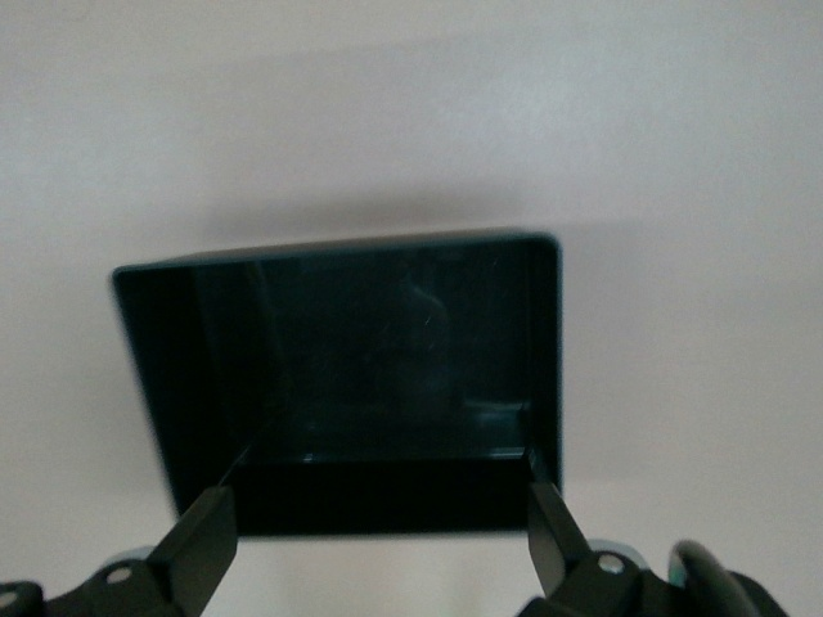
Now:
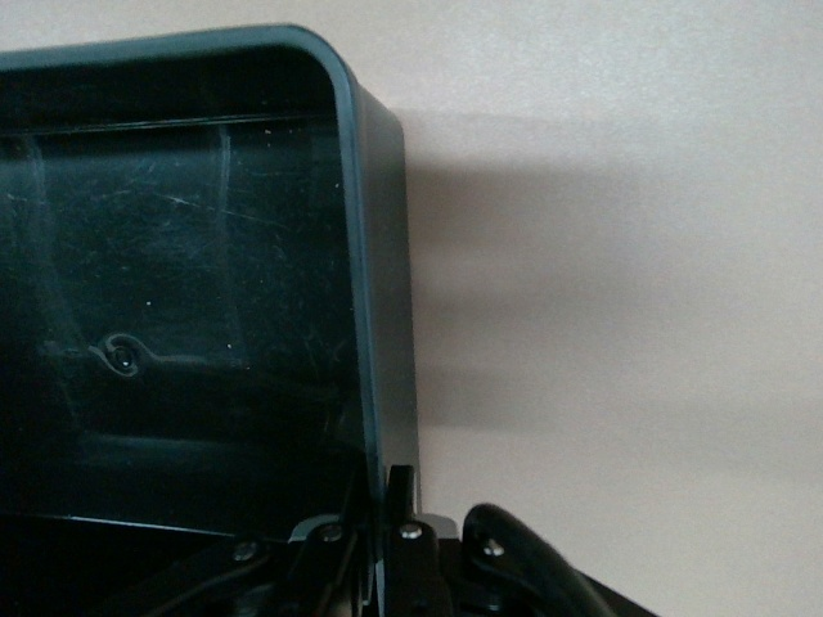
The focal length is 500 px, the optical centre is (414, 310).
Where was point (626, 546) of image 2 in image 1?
[660, 432]
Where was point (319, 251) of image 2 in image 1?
[496, 300]
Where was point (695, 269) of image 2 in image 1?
[674, 286]
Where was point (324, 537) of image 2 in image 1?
on the gripper
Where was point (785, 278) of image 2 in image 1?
[715, 285]
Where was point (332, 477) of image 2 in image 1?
[504, 417]
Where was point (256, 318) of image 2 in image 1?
[462, 337]
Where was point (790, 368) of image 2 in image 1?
[725, 326]
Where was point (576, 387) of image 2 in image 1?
[625, 350]
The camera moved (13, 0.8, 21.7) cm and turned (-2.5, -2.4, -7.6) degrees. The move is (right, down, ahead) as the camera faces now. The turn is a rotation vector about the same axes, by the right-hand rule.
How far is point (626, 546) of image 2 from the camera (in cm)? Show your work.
Match in image 1: (660, 432)
Lens distortion: small
Without the rotation = (660, 432) rotated by (2.5, 2.4, 7.6) degrees = (666, 444)
Disparity in y = 444 - 546 = -102 px
Pixels from centre = 444 - 310 = 134 px
Depth = (focal length * move down - pixels from centre * move ahead) / disparity = (500 * 0.8 - 134 * 21.7) / (-102) = (400 - 2907.8) / (-102) = -2507.8 / (-102) = 24.6 cm
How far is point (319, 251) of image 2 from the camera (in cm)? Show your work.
Match in image 1: (496, 300)
Lens distortion: small
Without the rotation = (496, 300) rotated by (2.5, 2.4, 7.6) degrees = (520, 290)
Disparity in x = 520 - 319 = 201 px
Pixels from centre = 520 - 414 = 106 px
Depth = (focal length * move right - pixels from centre * move ahead) / disparity = (500 * 13 - 106 * 21.7) / 201 = (6500 - 2300.2) / 201 = 4199.8 / 201 = 20.9 cm
